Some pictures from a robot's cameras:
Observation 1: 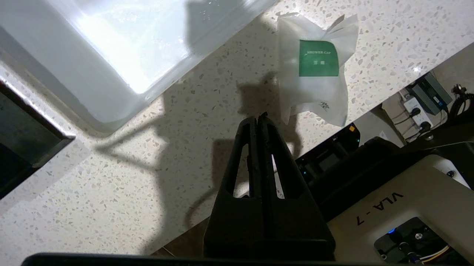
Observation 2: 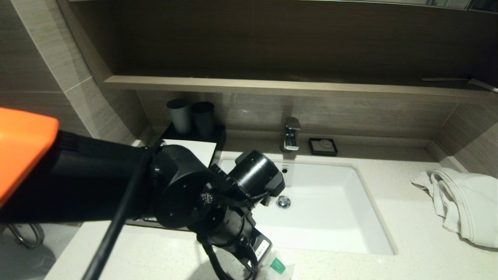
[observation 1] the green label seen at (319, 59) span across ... 1 inch
